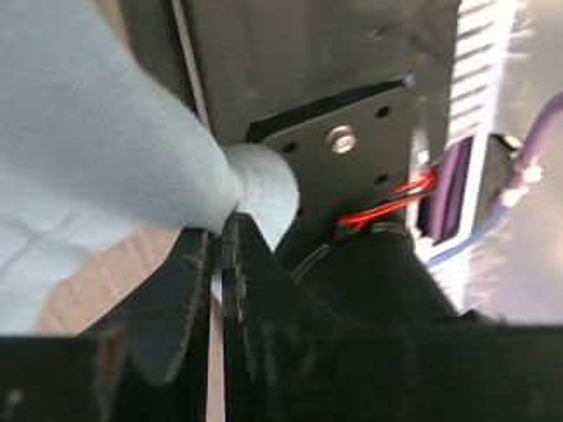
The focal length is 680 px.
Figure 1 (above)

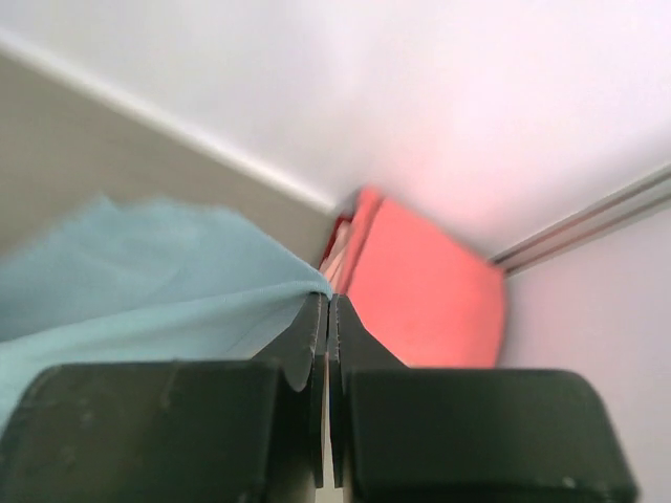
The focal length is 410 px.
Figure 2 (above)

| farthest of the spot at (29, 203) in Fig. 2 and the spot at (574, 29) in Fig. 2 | the spot at (29, 203) in Fig. 2 |
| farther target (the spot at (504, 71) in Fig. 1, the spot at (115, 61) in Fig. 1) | the spot at (504, 71) in Fig. 1 |
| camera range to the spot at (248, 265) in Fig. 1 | 0.110 m |
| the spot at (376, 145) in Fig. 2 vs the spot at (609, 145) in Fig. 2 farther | the spot at (376, 145) in Fig. 2 |
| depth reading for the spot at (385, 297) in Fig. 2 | 0.544 m |
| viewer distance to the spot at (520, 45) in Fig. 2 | 0.395 m |
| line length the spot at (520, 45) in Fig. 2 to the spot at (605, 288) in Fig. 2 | 0.296 m |
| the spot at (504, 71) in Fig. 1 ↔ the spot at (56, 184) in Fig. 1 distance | 0.193 m |
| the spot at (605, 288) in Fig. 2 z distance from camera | 0.484 m |
